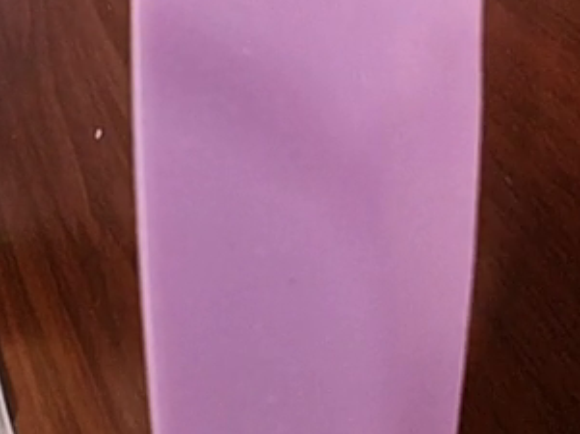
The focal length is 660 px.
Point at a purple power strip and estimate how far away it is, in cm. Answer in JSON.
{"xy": [303, 238], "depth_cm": 6.0}
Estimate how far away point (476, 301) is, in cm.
13.2
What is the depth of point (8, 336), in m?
0.251
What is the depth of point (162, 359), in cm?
6.2
